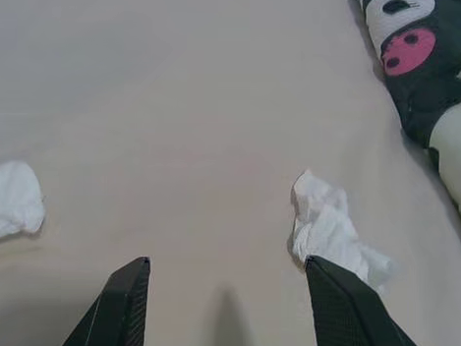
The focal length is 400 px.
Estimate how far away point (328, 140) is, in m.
0.240
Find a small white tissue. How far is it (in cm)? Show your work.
Location: (325, 233)
Opposite edges: (297, 212), (392, 266)
Size in the image = √((392 - 297)² + (266 - 212)²) = 109 px
Actual size ≈ 4.9 cm
Distance = focal length × actual size / size in the image = 400 × 4.9 / 109 = 18.0 cm
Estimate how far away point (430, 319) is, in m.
0.176
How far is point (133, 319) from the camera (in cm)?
8.3
